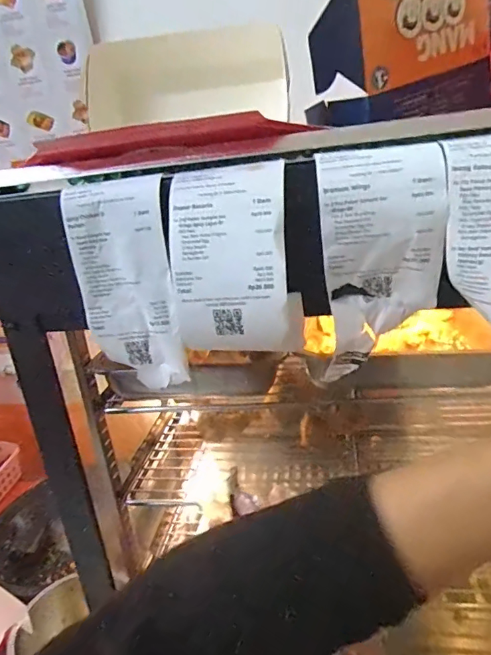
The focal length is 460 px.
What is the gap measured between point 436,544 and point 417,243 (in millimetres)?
184

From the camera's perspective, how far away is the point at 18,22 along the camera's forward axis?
0.822m

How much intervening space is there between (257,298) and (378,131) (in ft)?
0.506

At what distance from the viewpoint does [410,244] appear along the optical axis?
0.305 metres

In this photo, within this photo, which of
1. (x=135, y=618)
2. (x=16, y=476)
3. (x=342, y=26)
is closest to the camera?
(x=135, y=618)

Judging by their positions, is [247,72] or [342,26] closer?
[342,26]

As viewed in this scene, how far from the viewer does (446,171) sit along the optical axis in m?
0.288

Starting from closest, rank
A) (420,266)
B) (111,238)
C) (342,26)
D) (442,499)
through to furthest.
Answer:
(442,499)
(420,266)
(111,238)
(342,26)

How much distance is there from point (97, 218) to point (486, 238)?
26.7 centimetres

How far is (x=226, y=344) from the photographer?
0.335 m

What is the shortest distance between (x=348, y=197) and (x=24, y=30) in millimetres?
846

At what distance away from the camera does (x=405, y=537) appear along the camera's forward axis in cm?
20.3

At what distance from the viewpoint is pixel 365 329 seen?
34.2 cm

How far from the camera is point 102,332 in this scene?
374mm

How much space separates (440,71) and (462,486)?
0.440 meters

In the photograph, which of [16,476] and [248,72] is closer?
[248,72]

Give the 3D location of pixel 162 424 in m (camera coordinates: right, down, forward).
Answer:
(-0.125, 0.145, 0.691)

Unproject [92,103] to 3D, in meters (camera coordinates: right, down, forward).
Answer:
(-0.159, -0.232, 0.480)

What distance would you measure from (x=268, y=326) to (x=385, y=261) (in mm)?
92

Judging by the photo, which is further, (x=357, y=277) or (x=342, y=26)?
(x=342, y=26)

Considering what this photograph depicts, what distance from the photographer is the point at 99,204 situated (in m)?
0.341

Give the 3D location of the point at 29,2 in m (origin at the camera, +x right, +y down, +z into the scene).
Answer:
(-0.378, -0.568, 0.807)

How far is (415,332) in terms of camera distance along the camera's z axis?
1.810ft
